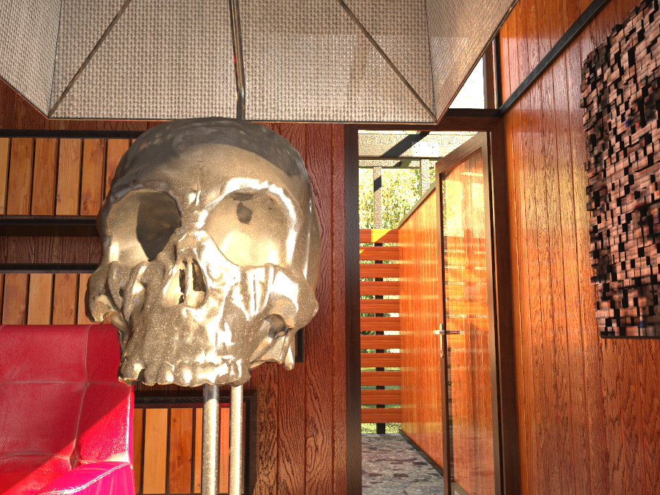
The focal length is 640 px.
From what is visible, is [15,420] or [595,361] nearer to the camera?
[15,420]

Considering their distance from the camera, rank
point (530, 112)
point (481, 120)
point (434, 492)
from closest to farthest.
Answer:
point (530, 112) < point (481, 120) < point (434, 492)

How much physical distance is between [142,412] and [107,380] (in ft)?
2.84

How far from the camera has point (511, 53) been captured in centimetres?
286

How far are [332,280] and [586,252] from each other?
112 centimetres

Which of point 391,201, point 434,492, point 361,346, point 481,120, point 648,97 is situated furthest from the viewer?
point 391,201

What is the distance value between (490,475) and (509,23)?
2.07 meters

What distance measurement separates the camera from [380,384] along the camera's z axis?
5.98m

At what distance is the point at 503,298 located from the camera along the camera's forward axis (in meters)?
2.85

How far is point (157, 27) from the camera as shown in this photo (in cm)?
52

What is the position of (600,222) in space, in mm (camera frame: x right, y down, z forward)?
(805, -74, 1885)

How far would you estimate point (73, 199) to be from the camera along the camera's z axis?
2.51 m

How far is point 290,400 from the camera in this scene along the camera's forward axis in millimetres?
2756

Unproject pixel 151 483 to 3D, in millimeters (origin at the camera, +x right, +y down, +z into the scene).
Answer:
(-668, 879, 2381)

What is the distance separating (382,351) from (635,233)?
452 cm

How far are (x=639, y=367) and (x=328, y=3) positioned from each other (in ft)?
5.29

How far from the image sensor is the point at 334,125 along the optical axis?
2.93 meters

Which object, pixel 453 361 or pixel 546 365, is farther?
pixel 453 361

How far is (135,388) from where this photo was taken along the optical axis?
2734 millimetres

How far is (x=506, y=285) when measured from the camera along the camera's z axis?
2.86m

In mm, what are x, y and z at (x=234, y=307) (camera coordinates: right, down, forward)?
(-43, 27, 286)

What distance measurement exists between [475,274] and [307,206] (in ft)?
9.43

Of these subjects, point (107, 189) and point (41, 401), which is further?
point (107, 189)
